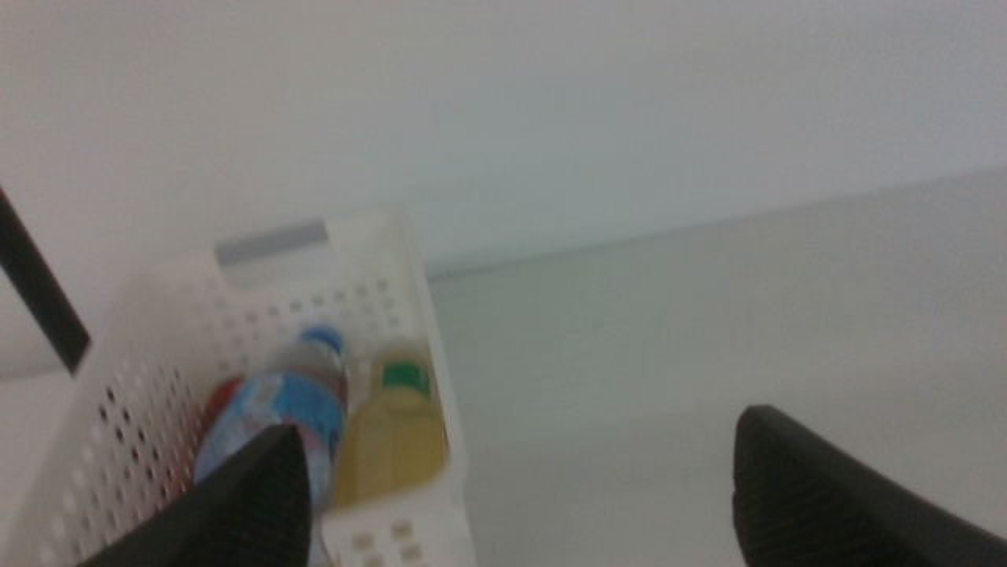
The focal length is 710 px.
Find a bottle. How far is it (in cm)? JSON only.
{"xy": [295, 392], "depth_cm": 39.0}
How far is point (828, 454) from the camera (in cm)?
9.8
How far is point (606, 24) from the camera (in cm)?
55.2
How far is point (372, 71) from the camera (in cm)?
55.6
